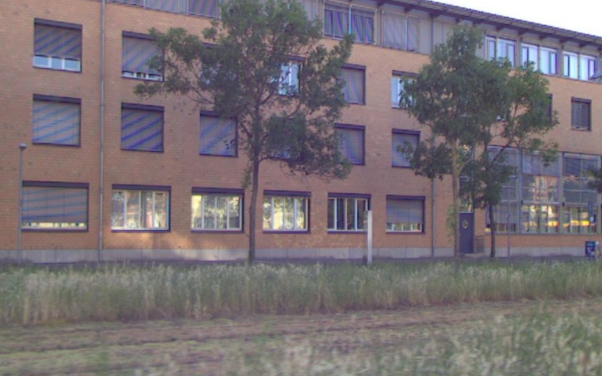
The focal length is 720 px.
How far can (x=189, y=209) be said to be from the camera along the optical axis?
3430 centimetres

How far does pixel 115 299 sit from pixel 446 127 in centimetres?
942

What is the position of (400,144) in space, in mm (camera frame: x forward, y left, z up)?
(34312, -4721, 1997)

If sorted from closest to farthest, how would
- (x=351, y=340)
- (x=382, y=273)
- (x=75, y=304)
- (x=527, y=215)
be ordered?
(x=351, y=340), (x=75, y=304), (x=382, y=273), (x=527, y=215)

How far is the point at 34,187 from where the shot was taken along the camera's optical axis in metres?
30.7

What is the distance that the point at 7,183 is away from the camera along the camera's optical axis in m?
30.1

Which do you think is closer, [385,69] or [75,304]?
[75,304]

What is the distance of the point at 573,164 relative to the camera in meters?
47.6

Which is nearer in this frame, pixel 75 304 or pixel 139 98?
pixel 75 304

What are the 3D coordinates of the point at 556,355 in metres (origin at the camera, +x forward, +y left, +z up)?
(5.12, -1.83, -1.15)

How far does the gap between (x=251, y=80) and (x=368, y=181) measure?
37.7 feet

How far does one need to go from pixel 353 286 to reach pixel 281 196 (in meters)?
23.3

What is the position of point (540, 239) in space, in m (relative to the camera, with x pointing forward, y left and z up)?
(45.65, -15.25, -3.15)

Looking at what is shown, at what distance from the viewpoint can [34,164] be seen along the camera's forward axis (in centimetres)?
3060

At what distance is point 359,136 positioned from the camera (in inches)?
1546

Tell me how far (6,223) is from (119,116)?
6.66 metres

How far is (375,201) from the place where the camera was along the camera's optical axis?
3930 cm

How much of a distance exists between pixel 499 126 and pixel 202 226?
15.4 meters

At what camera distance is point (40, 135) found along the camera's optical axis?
3105 centimetres

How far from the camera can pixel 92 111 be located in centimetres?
3194

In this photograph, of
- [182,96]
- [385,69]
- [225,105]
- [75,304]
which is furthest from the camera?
[385,69]

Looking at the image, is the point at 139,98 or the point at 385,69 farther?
the point at 385,69

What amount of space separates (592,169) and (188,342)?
38.2 metres
